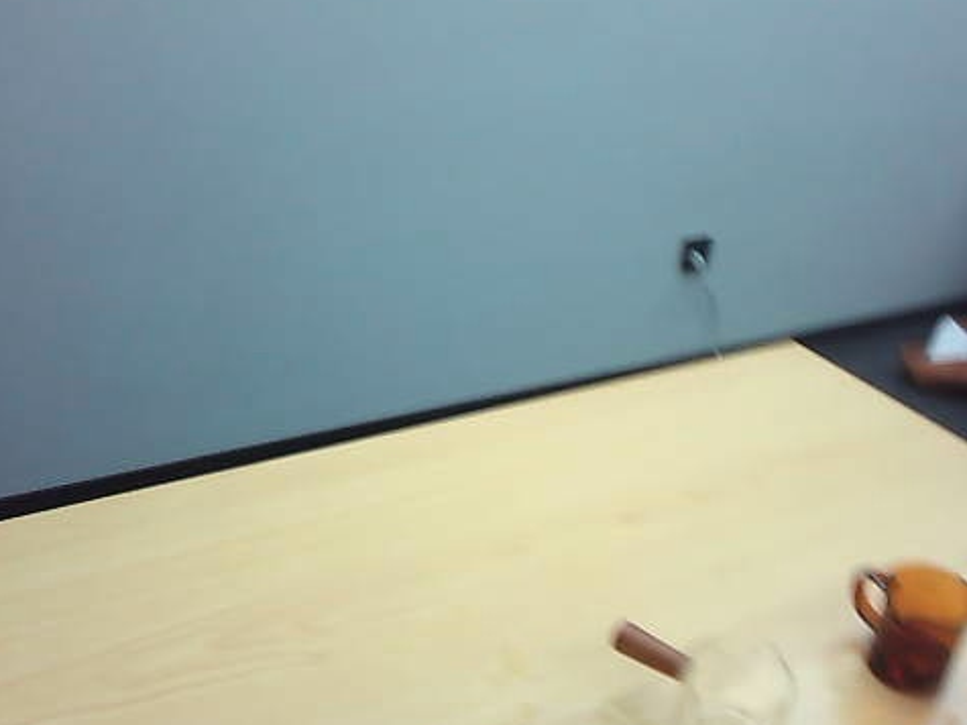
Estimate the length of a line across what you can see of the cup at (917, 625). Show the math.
Actual size ≈ 7.6 cm
Edge pixels: (917, 565), (917, 689)
Apparent size = 689 - 565 = 124 px
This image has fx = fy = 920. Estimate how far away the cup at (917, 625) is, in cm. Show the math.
Depth = focal length × actual size / apparent size = 920 × 7.6 / 124 = 56.4 cm
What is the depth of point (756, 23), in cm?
213.3
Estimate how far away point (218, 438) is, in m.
1.990
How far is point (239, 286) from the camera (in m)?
1.827
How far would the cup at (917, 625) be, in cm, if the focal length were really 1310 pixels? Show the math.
Depth = focal length × actual size / apparent size = 1310 × 7.6 / 124 = 80.3 cm
